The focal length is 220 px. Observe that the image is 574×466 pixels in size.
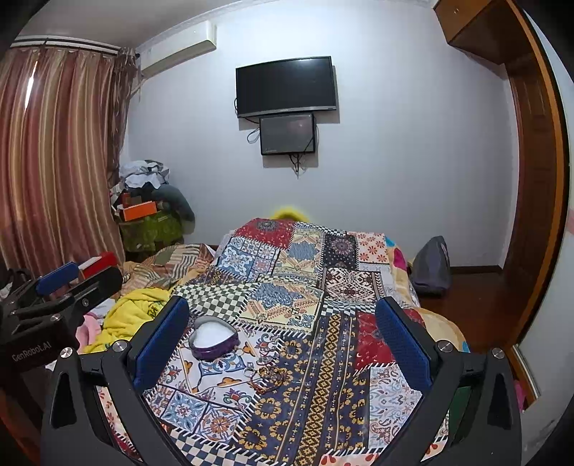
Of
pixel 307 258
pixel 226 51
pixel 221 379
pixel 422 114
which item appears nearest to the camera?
pixel 221 379

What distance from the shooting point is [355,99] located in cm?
129.4

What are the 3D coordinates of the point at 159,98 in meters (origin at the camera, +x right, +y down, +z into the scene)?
(-1.171, -1.346, 1.603)

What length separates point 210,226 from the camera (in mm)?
1919

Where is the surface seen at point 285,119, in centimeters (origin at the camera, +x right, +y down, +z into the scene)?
(3.7, -82.6, 140.5)

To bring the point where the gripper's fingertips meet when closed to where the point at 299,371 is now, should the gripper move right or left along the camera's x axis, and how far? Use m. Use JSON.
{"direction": "right", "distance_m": 0.035}

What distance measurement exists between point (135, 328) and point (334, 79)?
1.80 m

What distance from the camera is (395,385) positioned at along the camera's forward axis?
0.24 metres

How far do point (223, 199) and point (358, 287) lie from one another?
140.6 centimetres

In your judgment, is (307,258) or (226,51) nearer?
(307,258)

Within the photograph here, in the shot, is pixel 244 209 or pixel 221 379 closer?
pixel 221 379

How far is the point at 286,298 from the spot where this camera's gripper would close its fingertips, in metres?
0.41

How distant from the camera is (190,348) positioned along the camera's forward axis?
0.39 m

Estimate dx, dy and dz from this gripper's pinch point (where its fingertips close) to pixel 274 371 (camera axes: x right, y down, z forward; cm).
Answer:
(-1.0, 20.5, 21.5)

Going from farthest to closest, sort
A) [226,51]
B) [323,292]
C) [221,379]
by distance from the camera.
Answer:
[226,51] → [323,292] → [221,379]

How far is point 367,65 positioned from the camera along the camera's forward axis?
1.17 metres

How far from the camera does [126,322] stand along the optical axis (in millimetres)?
514

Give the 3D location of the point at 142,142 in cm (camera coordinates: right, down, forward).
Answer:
(-138.9, -96.1, 178.9)

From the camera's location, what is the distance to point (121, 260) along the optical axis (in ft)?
5.31

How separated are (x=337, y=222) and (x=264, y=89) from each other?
3.759 feet

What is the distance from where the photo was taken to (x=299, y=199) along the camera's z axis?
165.9 centimetres

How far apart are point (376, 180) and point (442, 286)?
0.91 meters

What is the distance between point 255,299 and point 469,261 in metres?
2.00

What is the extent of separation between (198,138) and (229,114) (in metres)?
0.34

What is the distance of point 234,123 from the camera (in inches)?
61.44

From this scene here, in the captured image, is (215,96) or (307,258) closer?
(307,258)

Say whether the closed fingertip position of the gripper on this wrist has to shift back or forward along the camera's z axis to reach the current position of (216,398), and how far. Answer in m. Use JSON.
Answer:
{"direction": "forward", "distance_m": 0.141}
